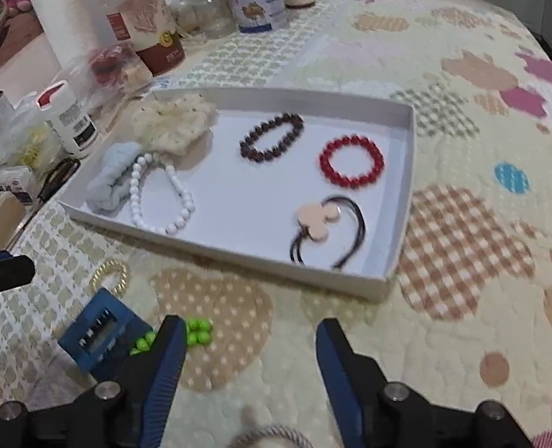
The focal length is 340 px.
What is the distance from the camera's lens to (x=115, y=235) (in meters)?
0.31

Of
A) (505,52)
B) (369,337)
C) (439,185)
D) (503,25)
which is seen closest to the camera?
(369,337)

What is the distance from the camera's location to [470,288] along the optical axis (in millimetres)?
225

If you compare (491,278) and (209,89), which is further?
(209,89)

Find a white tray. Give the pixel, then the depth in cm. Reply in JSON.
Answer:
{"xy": [230, 256], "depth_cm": 24.7}

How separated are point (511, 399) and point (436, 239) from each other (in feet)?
0.46

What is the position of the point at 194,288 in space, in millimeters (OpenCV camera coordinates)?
(-64, 51, 262)

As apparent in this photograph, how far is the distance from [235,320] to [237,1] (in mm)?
569

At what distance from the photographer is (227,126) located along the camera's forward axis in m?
0.38

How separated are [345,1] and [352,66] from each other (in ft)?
1.15

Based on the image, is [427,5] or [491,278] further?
[427,5]

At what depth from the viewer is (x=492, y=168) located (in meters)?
0.29

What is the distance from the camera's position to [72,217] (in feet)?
1.09

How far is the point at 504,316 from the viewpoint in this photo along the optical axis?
206 millimetres

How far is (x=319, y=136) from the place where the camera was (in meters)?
0.35

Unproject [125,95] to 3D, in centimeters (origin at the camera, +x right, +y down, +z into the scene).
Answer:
(-22.9, -20.3, 46.5)

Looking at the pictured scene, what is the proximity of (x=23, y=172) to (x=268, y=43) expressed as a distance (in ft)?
1.44

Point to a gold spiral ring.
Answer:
(108,268)

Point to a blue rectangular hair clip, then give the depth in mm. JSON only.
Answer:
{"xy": [97, 336], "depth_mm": 222}

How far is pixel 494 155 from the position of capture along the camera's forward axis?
0.992 feet
